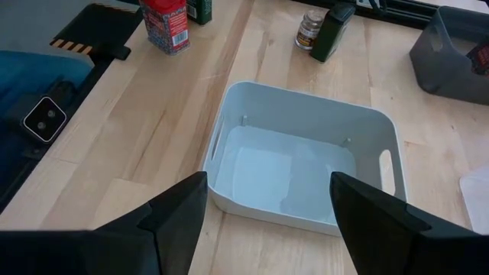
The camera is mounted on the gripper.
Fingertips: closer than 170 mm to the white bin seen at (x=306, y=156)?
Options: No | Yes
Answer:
No
